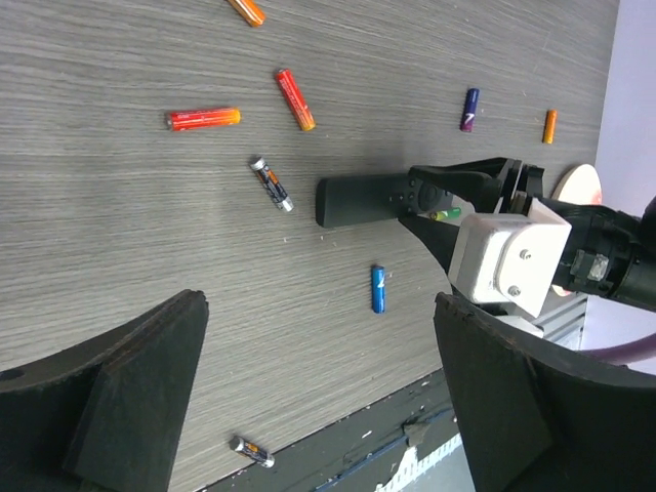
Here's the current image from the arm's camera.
- Does the camera see the point at 217,281 from a shorter distance than the point at 191,114? Return a boolean.
= false
- The point at 373,15 and the point at 169,240: which one is nearer to the camera?
= point at 169,240
- Estimate the distance between the camera and the point at 6,277. [centimeters] Digits only.
= 19.4
- Looking at this photo, what's the depth of the point at 263,296 (centimeters)? Digits only.
= 29.3
- Measure the straight-line distance from the point at 168,338 to the point at 169,240. [centimeters] Digits only.
= 14.3
